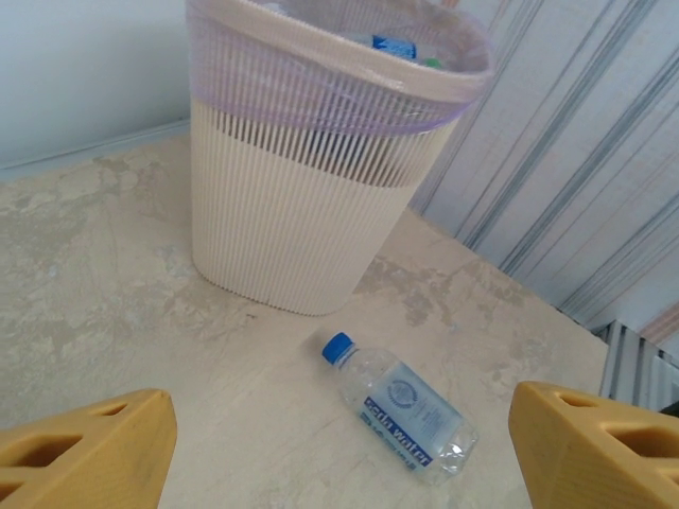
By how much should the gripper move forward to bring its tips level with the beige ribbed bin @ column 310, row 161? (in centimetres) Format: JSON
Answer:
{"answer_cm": 25.5}
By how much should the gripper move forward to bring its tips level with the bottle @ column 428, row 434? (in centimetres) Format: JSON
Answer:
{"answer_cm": 18.5}
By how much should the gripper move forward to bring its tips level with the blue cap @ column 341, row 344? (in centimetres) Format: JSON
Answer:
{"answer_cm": 26.3}
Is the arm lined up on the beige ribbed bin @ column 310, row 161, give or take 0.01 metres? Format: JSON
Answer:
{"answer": false}
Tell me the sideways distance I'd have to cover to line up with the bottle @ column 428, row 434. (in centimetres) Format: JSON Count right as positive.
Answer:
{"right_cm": 7.9}
